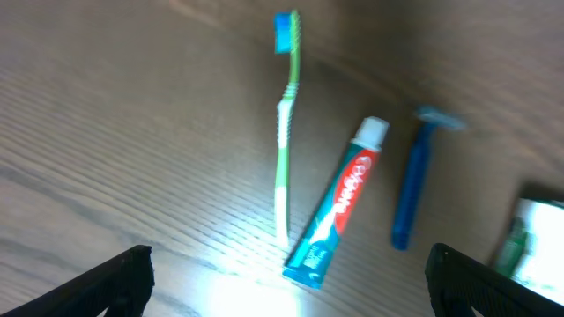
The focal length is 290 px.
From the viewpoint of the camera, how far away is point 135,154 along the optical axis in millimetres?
241

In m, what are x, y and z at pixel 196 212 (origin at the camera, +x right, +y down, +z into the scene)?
(-0.074, 0.045, 0.241)

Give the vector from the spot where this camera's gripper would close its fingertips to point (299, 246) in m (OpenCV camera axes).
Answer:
(0.013, 0.038, 0.137)

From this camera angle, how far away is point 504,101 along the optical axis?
22.7cm

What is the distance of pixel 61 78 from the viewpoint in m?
0.239

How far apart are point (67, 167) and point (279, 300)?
0.215m

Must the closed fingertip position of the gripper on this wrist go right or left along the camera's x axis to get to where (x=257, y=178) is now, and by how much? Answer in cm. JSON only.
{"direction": "left", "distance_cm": 2.1}

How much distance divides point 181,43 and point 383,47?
0.165 metres

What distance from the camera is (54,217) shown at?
246 millimetres

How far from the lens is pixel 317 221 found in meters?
0.225

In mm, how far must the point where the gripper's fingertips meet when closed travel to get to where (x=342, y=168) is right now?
136

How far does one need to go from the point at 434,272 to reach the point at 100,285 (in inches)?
3.72

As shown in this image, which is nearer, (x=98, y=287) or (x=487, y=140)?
(x=98, y=287)

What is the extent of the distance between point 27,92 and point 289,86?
8.77 inches

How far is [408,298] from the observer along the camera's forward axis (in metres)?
0.239

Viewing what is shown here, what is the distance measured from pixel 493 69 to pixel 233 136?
0.216 m

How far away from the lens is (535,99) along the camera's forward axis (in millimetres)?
226

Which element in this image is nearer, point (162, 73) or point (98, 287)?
point (98, 287)

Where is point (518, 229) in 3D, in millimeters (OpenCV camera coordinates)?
(183, 55, 220)

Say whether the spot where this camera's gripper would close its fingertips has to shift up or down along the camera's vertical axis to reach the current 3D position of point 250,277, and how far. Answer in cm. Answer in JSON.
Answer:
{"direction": "down", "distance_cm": 6.8}

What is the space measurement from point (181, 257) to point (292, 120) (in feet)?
0.492

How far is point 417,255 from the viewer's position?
23.7cm

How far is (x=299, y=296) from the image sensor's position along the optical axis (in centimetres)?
24.2

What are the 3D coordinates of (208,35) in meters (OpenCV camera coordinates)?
(-0.062, -0.101, 0.233)
